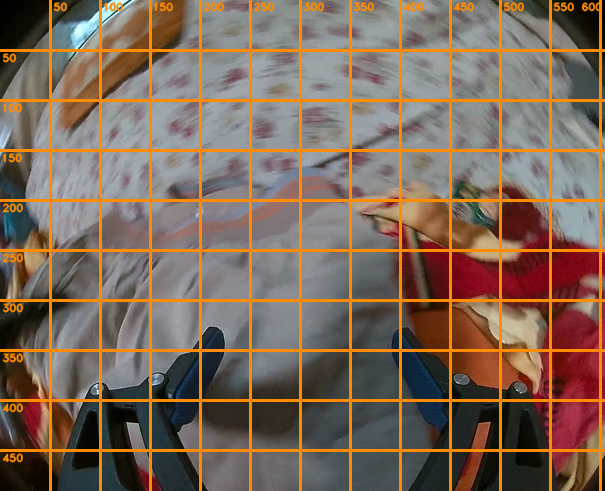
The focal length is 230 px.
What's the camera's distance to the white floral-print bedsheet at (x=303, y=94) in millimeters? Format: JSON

{"result_mm": 226}

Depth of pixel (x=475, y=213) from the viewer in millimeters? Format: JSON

{"result_mm": 198}

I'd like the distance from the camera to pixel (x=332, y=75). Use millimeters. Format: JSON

{"result_mm": 214}

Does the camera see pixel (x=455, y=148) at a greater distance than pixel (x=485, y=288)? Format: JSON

{"result": true}

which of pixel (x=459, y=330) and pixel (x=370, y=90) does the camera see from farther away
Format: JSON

{"result": "pixel (x=370, y=90)"}

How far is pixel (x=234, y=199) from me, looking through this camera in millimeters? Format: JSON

{"result_mm": 236}

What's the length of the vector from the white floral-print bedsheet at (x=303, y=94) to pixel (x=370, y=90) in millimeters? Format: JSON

{"result_mm": 82}

